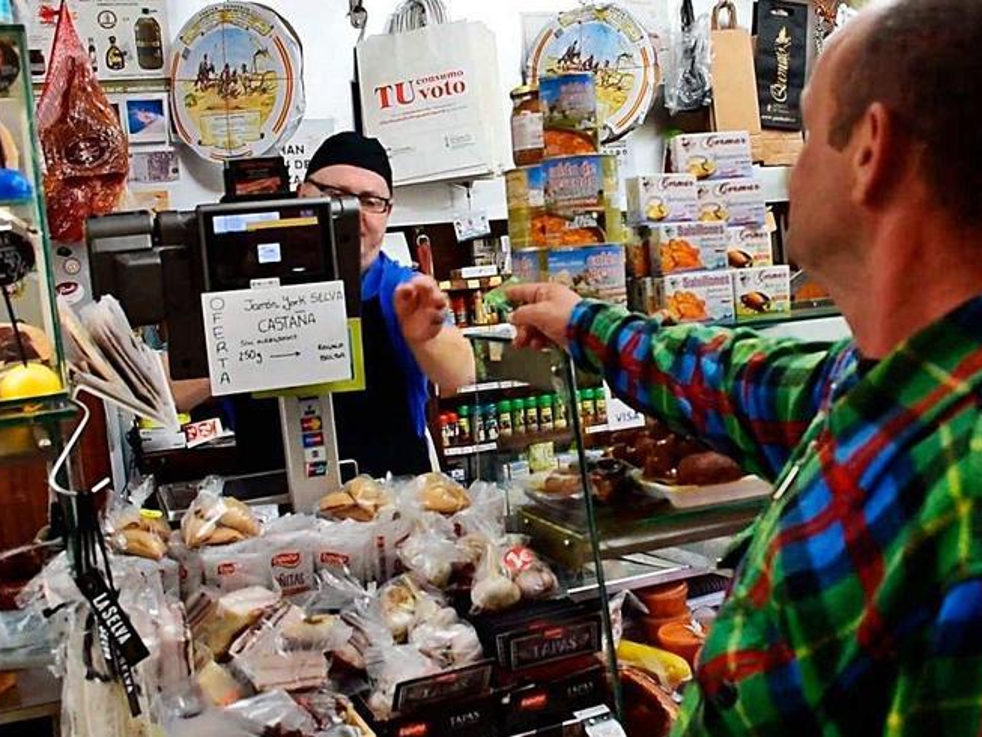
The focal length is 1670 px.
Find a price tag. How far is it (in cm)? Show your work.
Pixel: (277, 337)
Endpoints: (206, 345), (348, 331)
Size in pixels = √((348 - 206)² + (345 - 331)²) = 143 px
Actual size ≈ 18.6 cm
Depth = focal length · actual size / size in pixels = 1670 · 18.6 / 143 = 217.2 cm
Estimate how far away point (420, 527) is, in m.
2.21
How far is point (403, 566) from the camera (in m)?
2.19
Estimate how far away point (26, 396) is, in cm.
188.3
